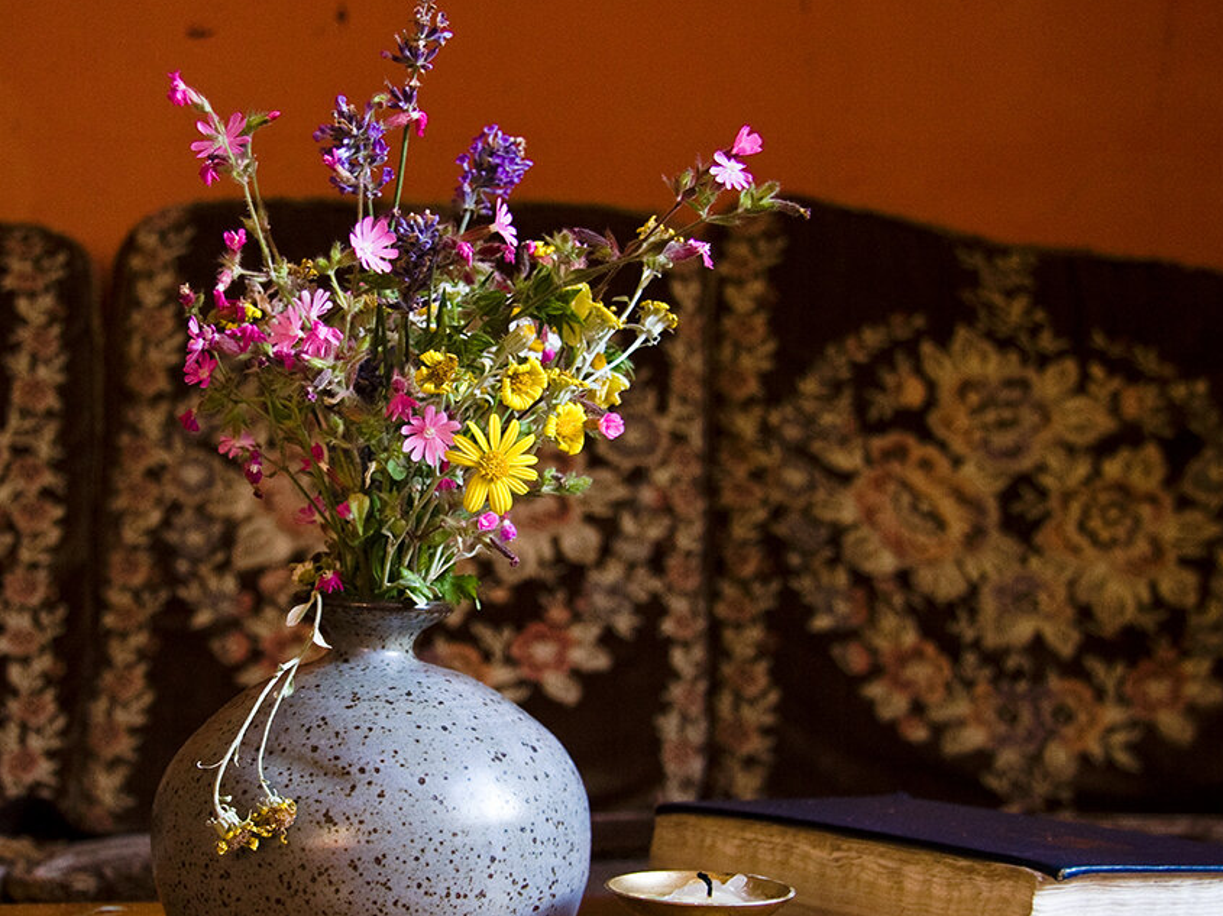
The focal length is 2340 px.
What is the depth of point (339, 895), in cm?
90.9
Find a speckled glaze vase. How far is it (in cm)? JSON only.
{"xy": [378, 844], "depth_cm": 91.0}
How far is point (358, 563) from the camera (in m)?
0.974
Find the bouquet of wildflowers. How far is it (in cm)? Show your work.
Location: (423, 350)
Opposite edges: (216, 825), (527, 158)
Size in the image = sqrt((527 - 216)^2 + (825 - 158)^2) = 736 px
Real size ≈ 29.8 cm
Distance = focal length * real size / size in the image = 2340 * 29.8 / 736 = 94.7 cm
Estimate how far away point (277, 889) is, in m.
0.913
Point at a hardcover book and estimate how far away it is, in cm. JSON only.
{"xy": [1012, 902], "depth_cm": 98.1}
